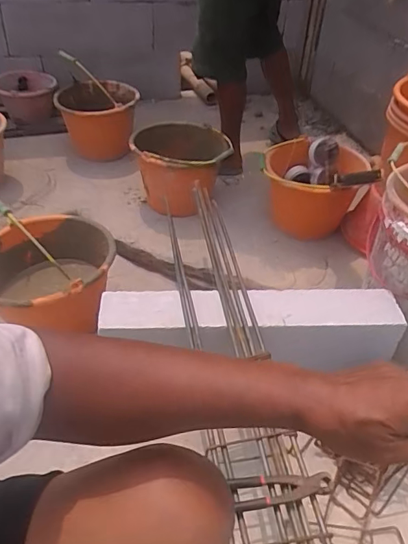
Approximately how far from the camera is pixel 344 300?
101.6cm

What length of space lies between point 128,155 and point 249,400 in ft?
5.690

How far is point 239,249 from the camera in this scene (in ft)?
5.004

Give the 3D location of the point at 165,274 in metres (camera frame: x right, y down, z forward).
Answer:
(-0.118, 0.008, 1.416)

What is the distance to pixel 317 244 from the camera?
1.586 meters

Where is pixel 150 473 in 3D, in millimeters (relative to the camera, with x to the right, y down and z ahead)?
(-46, 174, 397)

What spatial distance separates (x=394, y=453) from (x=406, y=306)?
0.788 metres

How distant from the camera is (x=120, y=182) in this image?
1948 mm

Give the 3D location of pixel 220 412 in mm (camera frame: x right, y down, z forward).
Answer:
(13, 111, 364)

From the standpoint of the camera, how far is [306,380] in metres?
0.361

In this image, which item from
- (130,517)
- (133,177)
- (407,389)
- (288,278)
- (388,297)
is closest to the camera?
(407,389)

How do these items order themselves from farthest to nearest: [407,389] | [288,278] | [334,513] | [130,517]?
[288,278] > [334,513] > [130,517] > [407,389]

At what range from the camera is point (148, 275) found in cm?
144.0

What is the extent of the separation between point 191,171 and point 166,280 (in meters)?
0.389

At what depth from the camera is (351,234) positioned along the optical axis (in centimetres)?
158.7

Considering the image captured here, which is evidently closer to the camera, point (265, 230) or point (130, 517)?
point (130, 517)

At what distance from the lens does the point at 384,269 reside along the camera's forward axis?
3.487 feet

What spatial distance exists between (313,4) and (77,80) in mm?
1249

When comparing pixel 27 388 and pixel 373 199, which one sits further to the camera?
pixel 373 199

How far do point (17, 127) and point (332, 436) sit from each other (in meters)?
2.461

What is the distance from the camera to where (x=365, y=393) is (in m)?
0.343

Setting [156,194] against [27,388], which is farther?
[156,194]

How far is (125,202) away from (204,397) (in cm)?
159.7
